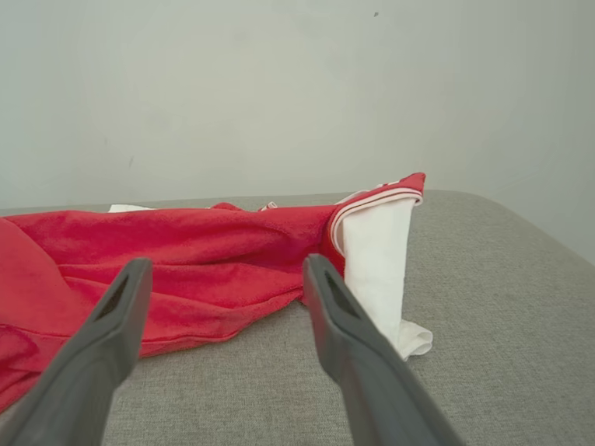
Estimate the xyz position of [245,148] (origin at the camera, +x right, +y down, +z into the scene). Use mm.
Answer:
(-87, -124, 643)

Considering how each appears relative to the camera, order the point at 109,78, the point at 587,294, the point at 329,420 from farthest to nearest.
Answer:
the point at 109,78 > the point at 587,294 > the point at 329,420

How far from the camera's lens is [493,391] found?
23.2 centimetres

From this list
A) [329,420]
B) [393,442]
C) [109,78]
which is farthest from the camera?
[109,78]

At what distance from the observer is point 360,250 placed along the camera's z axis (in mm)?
240

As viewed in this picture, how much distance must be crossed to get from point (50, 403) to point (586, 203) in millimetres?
919

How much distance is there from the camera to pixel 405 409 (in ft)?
0.224

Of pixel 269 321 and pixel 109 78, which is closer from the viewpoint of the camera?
pixel 269 321

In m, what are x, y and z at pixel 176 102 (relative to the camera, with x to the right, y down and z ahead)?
(-0.189, -0.188, 0.597)

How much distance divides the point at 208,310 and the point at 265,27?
48.0 centimetres

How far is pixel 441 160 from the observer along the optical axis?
0.702 m

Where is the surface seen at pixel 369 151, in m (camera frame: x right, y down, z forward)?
(0.118, -0.119, 0.676)

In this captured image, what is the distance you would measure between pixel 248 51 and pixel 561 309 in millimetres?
502

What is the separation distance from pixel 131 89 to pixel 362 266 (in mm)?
509

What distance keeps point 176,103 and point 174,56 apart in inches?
2.62

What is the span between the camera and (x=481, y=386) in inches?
9.27

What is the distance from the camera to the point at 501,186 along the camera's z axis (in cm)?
73.8

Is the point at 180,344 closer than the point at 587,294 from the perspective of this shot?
Yes

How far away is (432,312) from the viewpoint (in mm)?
290

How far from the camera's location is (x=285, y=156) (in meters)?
0.658

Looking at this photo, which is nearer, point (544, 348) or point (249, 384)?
point (249, 384)

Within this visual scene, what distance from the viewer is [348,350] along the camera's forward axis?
3.24 inches

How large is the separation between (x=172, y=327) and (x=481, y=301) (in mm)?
231
